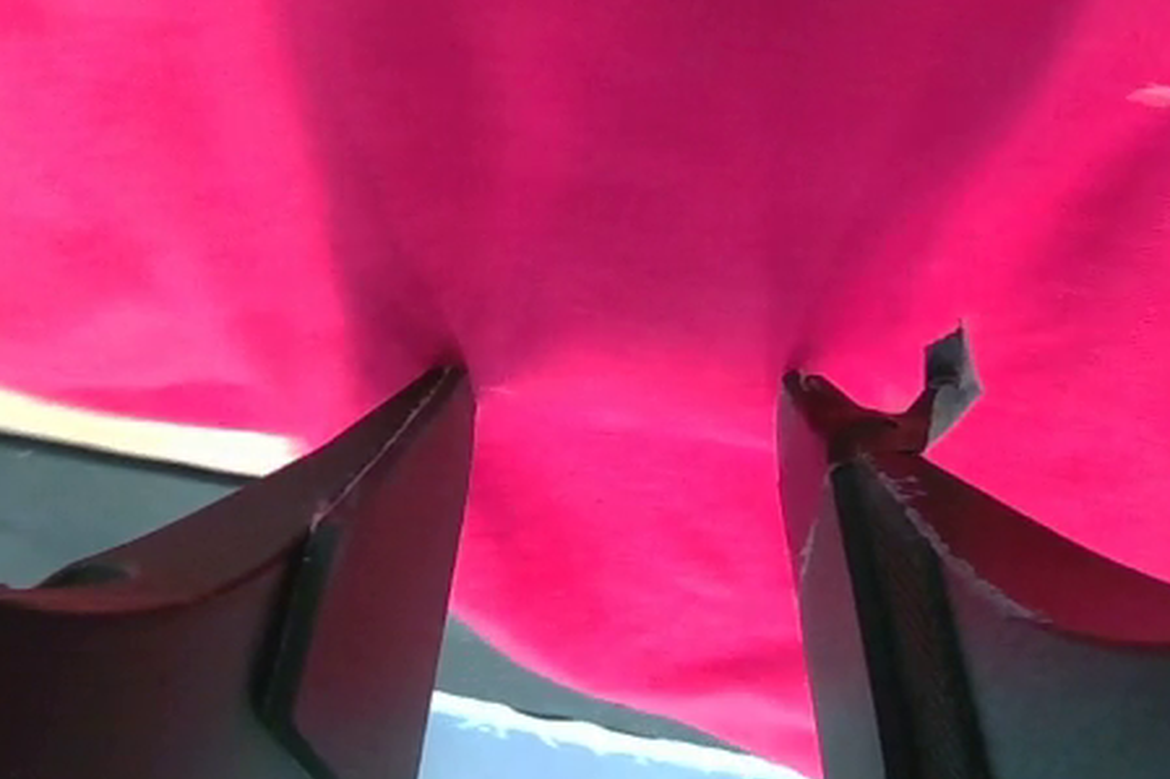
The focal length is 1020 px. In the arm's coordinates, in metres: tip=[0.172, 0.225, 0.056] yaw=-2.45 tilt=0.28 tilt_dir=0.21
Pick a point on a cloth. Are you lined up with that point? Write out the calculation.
Cloth: pixel (631, 29)
Spot straight below the gripper: (652, 308)
Offset right in the image ≈ -0.006 m
Offset up in the image ≈ 0.045 m
Image right, in the arm's axes = (cos(yaw), sin(yaw)) = (cos(-2.45), sin(-2.45)) = (-0.770, -0.638)
Image up, in the arm's axes = (-sin(yaw), cos(yaw)) = (0.638, -0.770)
Move = offset right * image right + offset up * image up = -0.006 * (-0.770, -0.638) + 0.045 * (0.638, -0.770) = (0.033, -0.031) m
Goal = tip + move = (0.172, 0.225) + (0.033, -0.031) = (0.205, 0.194) m
Length of the move = sqrt(0.033^2 + (-0.031)^2) = 0.045 m
Lined up (within 0.02 m)? 0.045 >= 0.02, so no
